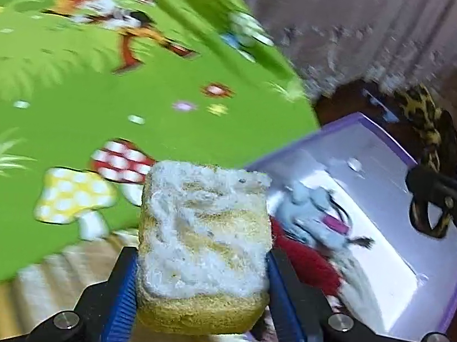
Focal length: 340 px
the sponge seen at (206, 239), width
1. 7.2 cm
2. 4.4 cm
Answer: 2. 4.4 cm
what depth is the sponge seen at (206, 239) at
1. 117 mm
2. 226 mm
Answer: 1. 117 mm
